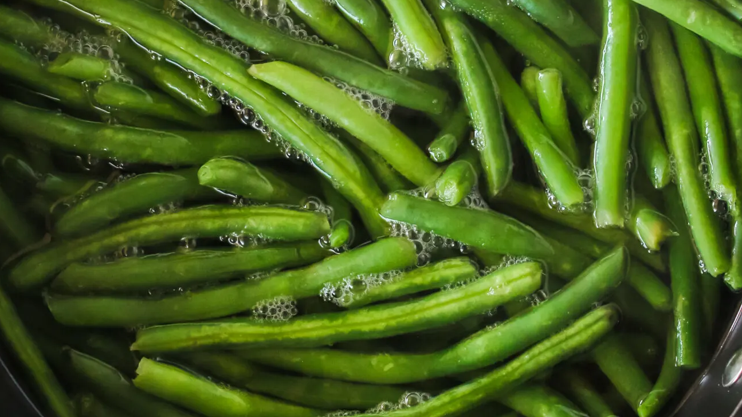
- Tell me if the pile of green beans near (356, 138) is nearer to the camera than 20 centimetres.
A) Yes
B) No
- B)
